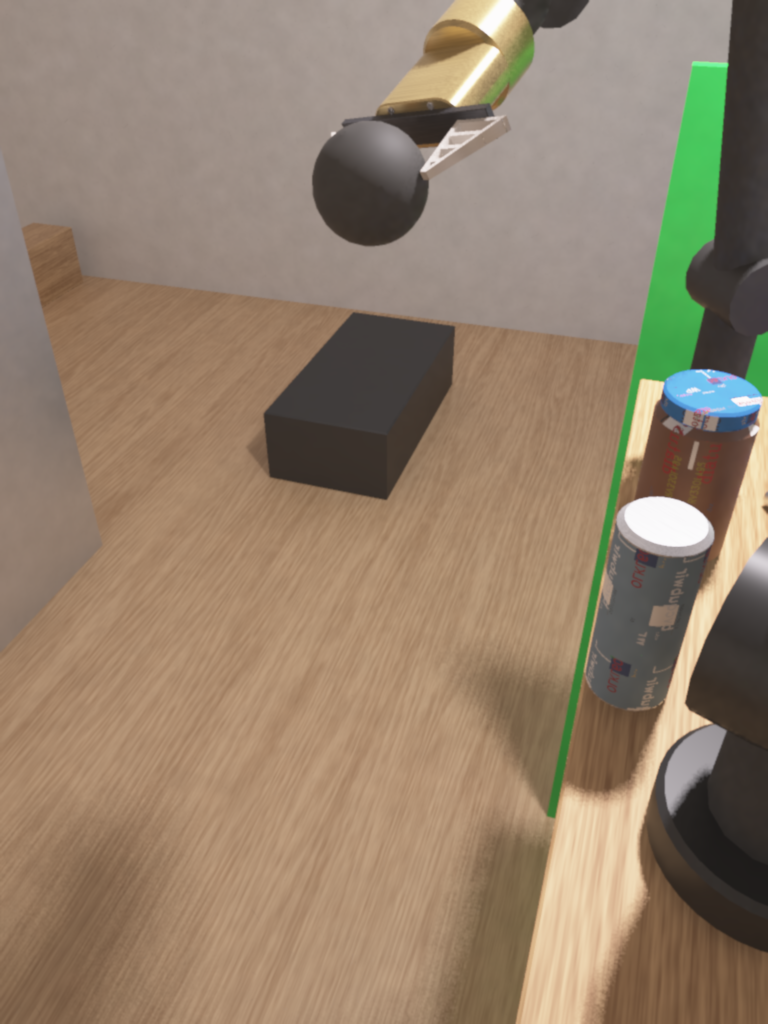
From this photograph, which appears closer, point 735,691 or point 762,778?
point 735,691

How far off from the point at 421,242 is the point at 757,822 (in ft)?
9.48

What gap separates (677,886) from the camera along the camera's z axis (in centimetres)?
43.4

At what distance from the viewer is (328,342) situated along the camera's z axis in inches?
101.73

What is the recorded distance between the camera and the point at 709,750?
47.0cm

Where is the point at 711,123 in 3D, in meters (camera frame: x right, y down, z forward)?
(0.316, -0.375, 0.820)

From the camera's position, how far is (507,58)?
55.7 cm

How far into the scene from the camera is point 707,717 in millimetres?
393

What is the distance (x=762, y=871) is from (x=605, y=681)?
0.14 m

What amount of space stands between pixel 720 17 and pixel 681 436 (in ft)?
7.90

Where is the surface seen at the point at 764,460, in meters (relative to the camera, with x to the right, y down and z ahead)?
(0.344, -0.047, 0.767)

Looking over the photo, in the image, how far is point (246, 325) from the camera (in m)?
3.19

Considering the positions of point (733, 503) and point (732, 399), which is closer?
point (732, 399)

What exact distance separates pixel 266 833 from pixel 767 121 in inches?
52.19

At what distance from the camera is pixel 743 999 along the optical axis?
39.9 cm

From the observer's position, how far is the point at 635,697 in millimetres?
524
